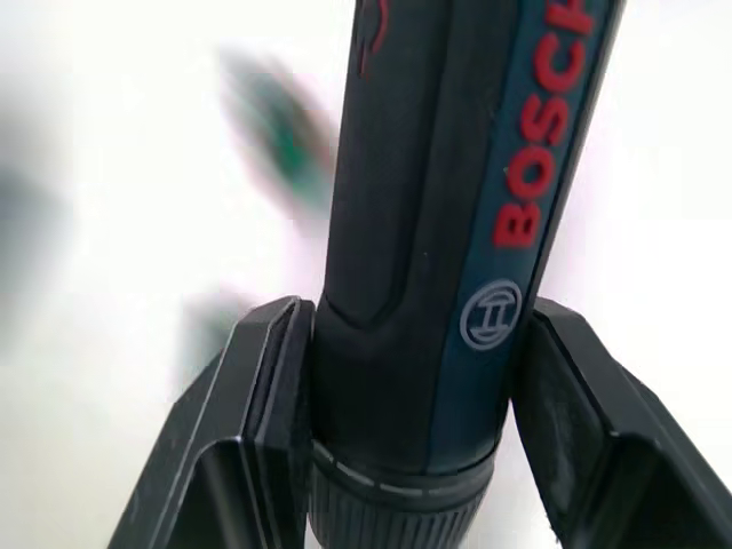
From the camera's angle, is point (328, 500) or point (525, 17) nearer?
point (525, 17)

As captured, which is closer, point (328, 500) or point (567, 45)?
point (567, 45)

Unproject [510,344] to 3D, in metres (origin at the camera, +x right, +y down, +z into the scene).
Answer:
(0.023, 0.012, 0.071)

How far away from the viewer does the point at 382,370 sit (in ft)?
0.229

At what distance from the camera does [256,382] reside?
6.4cm

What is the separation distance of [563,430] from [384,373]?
2.8 cm

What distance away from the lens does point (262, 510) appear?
0.060m

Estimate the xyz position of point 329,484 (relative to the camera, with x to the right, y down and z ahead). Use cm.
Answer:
(-0.6, 4.0, 8.2)

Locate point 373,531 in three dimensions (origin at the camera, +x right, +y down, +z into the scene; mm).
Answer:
(1, 47, 80)

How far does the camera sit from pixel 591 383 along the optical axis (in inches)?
2.47

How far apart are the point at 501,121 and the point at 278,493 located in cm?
5.7

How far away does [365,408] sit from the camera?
73mm

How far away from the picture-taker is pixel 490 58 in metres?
0.055

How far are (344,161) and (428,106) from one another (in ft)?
0.056

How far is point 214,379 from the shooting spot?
64 millimetres

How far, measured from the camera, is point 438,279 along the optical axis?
0.063 metres

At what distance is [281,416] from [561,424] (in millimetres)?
41

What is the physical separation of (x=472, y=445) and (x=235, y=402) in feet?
0.135

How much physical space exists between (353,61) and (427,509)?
74mm

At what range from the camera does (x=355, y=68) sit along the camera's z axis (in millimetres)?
66
